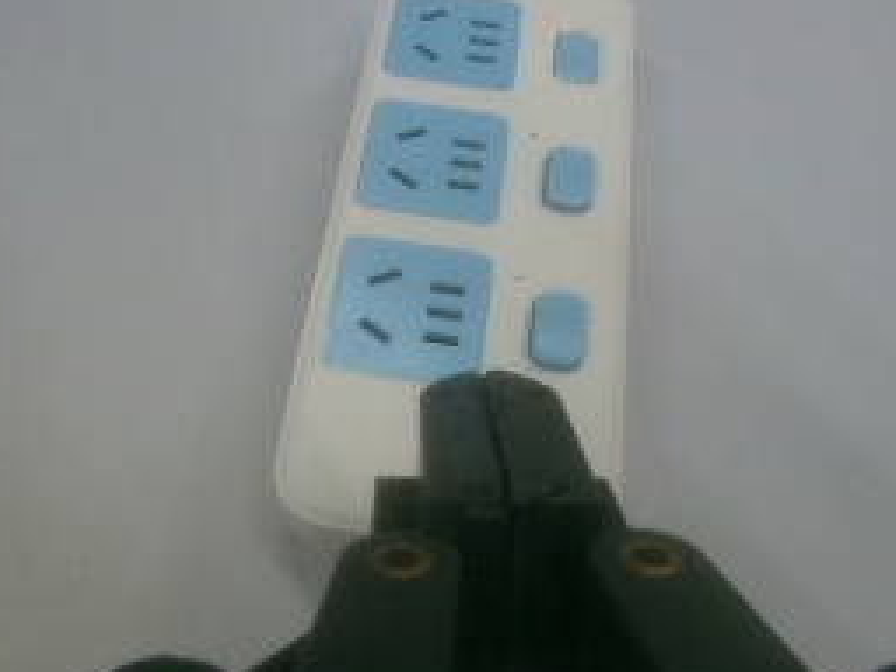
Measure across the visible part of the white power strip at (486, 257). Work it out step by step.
Physical size ≈ 7.1 cm
Edges: (324, 252), (628, 263)
Size in the image = √((628 - 324)² + (263 - 252)²) = 304 px
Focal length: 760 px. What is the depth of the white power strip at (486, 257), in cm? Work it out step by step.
Depth = focal length × physical size / size in the image = 760 × 7.1 / 304 = 17.8 cm
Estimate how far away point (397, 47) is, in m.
0.201
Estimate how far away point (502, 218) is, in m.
0.181
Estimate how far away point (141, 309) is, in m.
0.198
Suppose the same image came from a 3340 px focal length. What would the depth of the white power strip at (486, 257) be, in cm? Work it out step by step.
Depth = focal length × physical size / size in the image = 3340 × 7.1 / 304 = 78.0 cm
